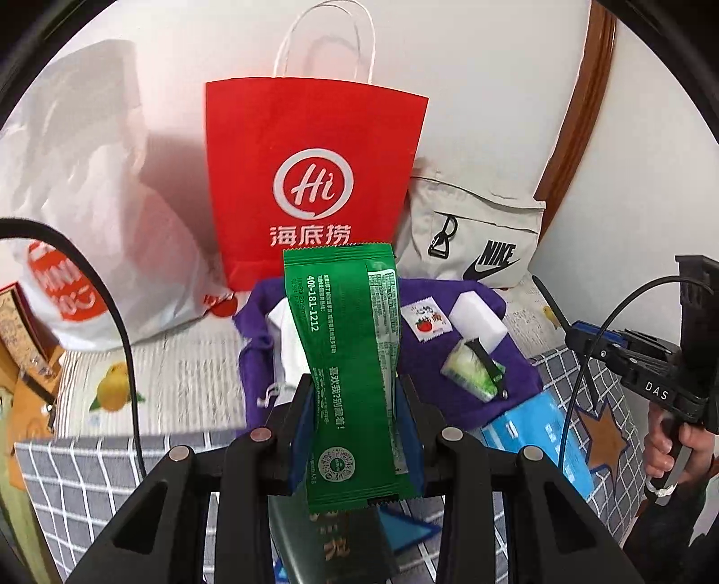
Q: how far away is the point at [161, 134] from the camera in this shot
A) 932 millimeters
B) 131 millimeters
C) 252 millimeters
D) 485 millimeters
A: C) 252 millimeters
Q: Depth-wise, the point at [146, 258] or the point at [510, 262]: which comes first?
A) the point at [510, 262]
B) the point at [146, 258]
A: B) the point at [146, 258]
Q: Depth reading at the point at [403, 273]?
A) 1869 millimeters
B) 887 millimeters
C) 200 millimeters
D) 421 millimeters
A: D) 421 millimeters
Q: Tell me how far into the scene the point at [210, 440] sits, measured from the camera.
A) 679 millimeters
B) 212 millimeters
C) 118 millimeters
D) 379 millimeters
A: B) 212 millimeters
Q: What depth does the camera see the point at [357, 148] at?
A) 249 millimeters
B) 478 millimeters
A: A) 249 millimeters
